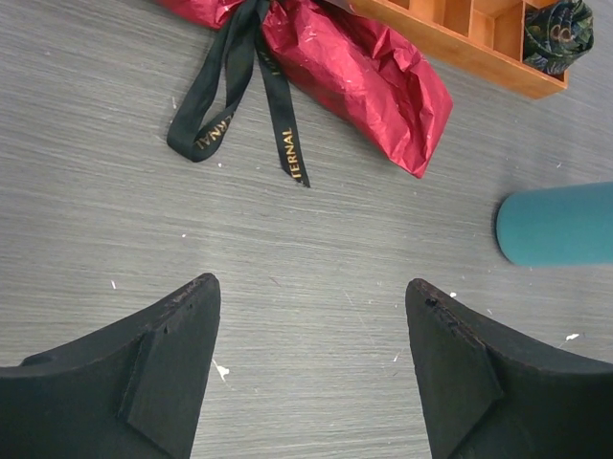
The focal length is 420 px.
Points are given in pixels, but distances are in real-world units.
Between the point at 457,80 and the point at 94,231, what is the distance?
17.38 inches

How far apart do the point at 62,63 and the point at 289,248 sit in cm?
24.7

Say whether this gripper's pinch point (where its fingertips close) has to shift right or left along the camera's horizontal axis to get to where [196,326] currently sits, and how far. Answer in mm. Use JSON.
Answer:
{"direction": "left", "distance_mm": 33}

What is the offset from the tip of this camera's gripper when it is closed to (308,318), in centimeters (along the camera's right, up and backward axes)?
(0.1, -7.1, -26.4)

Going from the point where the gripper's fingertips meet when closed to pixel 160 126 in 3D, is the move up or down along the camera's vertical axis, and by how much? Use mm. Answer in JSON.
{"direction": "up", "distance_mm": 109}

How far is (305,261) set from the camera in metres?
0.415

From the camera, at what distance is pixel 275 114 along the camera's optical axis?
1.343ft

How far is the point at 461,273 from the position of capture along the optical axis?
1.629ft

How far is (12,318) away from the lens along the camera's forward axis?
1.035 feet

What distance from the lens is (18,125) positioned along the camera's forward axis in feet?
1.061

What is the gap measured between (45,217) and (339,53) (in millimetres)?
279

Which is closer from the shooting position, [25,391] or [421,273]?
[25,391]

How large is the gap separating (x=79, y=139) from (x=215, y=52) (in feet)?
0.445

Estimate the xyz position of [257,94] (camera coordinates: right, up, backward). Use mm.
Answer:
(-48, 132, -403)

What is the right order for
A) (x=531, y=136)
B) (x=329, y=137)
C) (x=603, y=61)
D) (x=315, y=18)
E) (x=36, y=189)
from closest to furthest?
(x=36, y=189) → (x=315, y=18) → (x=329, y=137) → (x=531, y=136) → (x=603, y=61)

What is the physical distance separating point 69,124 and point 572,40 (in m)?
0.549

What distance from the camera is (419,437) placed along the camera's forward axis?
458mm

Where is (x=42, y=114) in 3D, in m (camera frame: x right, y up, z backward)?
(-0.208, 0.091, -0.330)

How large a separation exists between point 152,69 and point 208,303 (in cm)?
30.4

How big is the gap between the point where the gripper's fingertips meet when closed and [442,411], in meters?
0.063

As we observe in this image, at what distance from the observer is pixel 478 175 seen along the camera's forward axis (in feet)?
1.696

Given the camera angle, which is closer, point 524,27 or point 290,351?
point 290,351

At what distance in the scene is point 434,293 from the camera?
0.118 m

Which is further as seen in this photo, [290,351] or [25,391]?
[290,351]

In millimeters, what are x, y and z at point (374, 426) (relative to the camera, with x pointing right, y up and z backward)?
(73, -210, -437)

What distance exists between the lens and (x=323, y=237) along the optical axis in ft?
1.390

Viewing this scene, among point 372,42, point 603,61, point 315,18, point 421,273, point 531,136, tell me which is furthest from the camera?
point 603,61
